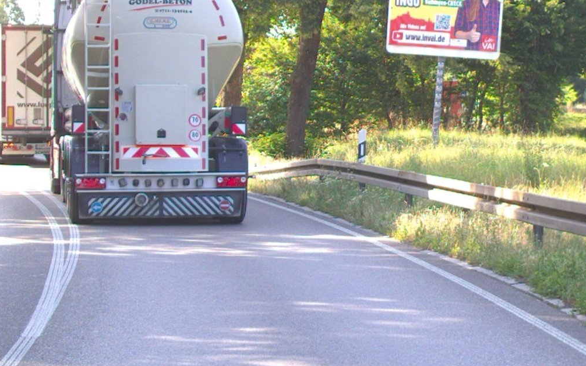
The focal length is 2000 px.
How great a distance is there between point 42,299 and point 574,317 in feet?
14.4

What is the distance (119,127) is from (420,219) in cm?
702

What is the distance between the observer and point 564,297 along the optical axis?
54.7ft

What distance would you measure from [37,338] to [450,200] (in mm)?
14752

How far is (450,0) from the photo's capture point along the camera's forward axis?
4389cm

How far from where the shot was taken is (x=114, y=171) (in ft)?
90.9

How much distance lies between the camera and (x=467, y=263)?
68.7ft

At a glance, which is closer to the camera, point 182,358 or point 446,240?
point 182,358

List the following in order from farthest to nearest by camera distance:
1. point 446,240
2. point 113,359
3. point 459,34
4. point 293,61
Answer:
point 293,61, point 459,34, point 446,240, point 113,359

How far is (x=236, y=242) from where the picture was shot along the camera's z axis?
24075 millimetres

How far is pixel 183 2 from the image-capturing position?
2793 centimetres

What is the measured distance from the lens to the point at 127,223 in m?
28.2

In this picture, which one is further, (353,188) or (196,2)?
(353,188)

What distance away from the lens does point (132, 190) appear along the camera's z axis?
27.5 meters

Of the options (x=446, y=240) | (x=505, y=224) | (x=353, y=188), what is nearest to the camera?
(x=505, y=224)

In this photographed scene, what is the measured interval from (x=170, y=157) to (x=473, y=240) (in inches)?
253

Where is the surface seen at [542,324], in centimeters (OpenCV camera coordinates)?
(186, 105, 1490)

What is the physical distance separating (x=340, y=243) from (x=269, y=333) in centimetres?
1016

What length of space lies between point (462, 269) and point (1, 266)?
15.1 ft

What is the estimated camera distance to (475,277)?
63.4 feet

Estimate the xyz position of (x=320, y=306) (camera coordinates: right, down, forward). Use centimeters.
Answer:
(22, 99, 1606)

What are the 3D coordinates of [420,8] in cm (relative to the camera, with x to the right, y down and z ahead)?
(283, -383, 4397)
